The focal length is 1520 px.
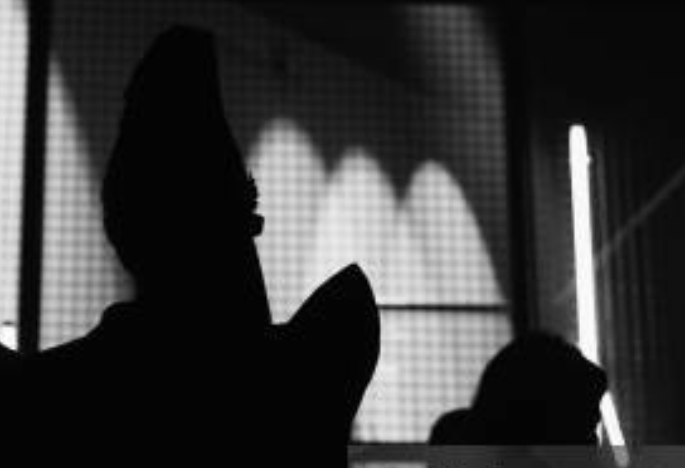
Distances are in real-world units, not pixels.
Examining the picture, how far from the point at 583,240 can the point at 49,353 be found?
2759mm

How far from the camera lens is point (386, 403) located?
21.8ft

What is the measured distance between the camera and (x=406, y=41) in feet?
22.3

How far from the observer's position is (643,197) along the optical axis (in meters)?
4.84

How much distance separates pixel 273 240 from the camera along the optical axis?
238 inches

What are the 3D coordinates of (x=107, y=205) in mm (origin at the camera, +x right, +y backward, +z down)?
(-151, -970, -19)

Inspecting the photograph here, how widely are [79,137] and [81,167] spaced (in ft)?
0.45

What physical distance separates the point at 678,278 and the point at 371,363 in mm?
3617

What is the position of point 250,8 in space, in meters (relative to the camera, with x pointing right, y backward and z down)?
(-0.38, -6.31, -0.92)

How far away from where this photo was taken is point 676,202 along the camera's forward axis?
4647 millimetres

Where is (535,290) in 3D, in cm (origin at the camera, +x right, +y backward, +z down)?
(42, -341, 13)

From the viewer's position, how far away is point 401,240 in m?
6.74

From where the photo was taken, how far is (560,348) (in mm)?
1437

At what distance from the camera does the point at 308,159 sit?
624 centimetres

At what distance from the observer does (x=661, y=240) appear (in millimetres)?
4735
